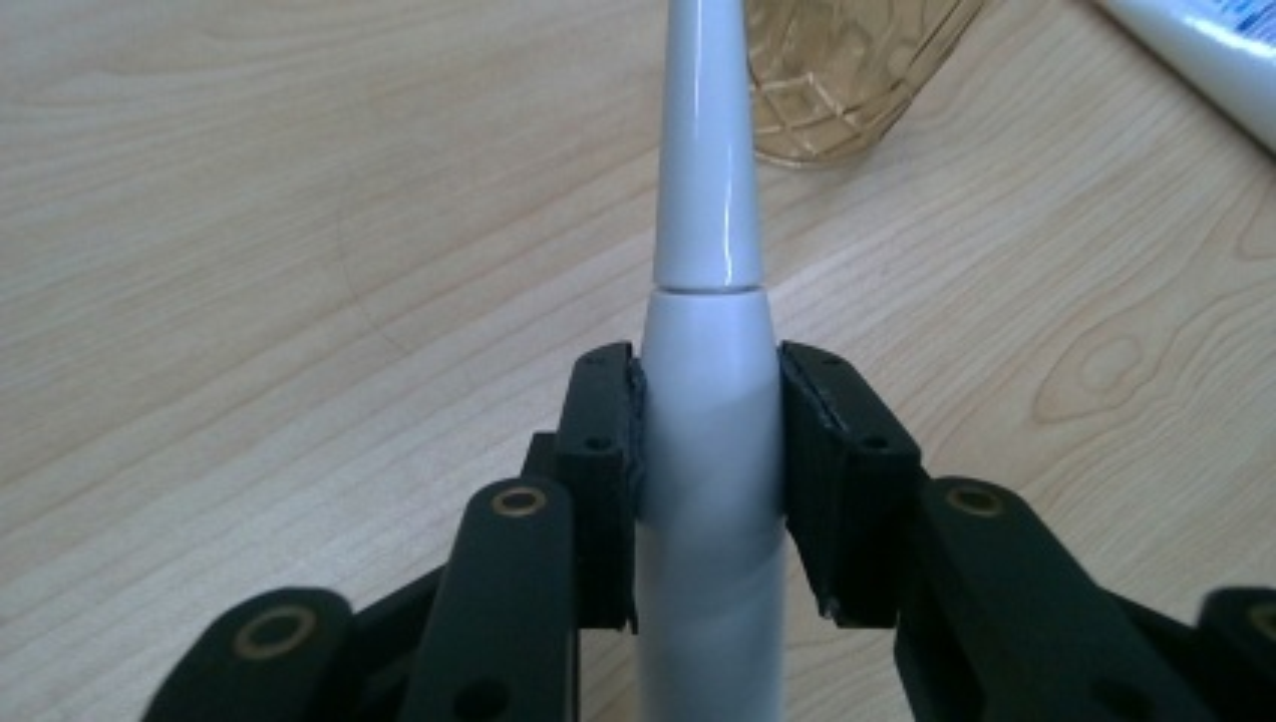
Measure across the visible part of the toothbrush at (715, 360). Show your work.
Real size ≈ 1.9 cm
Edges: (642, 360), (774, 360)
Size in pixels = 774 − 642 = 132 px
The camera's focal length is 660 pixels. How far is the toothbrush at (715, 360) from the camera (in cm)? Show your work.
Depth = focal length × real size / size in pixels = 660 × 1.9 / 132 = 9.5 cm
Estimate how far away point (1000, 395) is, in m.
0.19
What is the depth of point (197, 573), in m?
0.15
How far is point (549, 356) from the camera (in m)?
0.18
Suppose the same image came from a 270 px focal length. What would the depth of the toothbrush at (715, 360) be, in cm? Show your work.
Depth = focal length × real size / size in pixels = 270 × 1.9 / 132 = 3.9 cm
